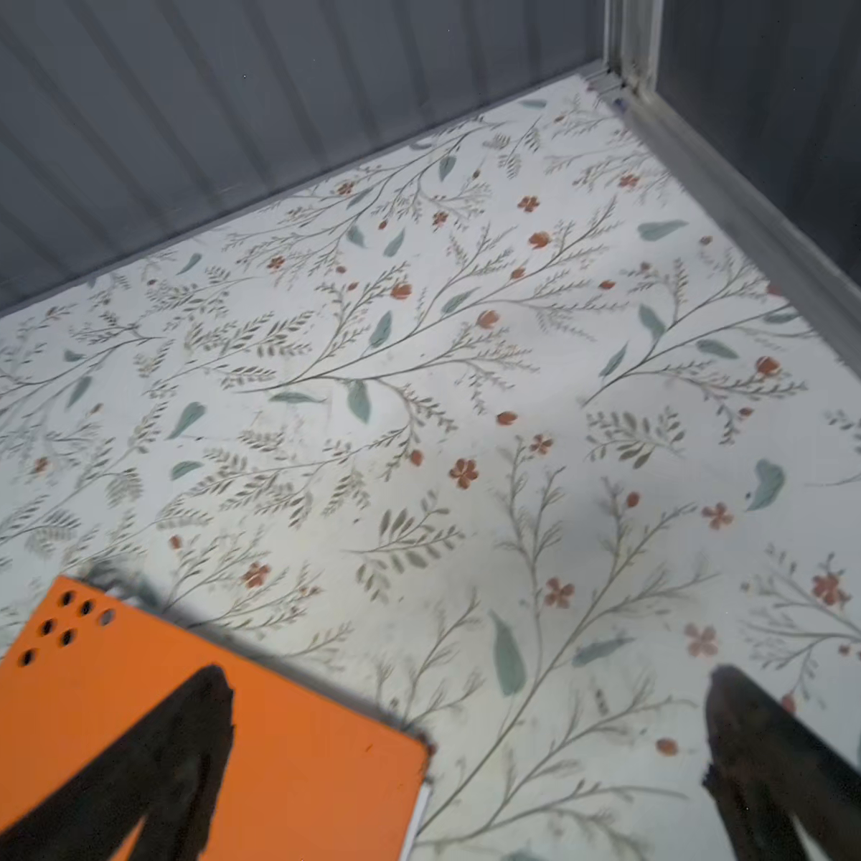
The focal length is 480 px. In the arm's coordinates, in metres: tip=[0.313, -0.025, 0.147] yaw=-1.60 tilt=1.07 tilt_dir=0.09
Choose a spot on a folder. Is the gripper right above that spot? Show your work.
Folder: pixel (312, 768)
Spot straight below the gripper: (536, 734)
Error right in the image: about -0.101 m
Error up in the image: about -0.011 m
Image right, in the arm's axes = (cos(yaw), sin(yaw)) = (cos(-1.60), sin(-1.60)) = (-0.029, -1.000)
Image up, in the arm's axes = (-sin(yaw), cos(yaw)) = (1.000, -0.029)
Move = error right * image right + error up * image up = -0.101 * (-0.029, -1.000) + (-0.011) * (1.000, -0.029) = (-0.008, 0.101) m
Goal = tip + move = (0.313, -0.025) + (-0.008, 0.101) = (0.305, 0.076) m
Distance to move = sqrt((-0.008)^2 + 0.101^2) = 0.101 m
Lined up (within 0.02 m)? 0.101 >= 0.02, so no
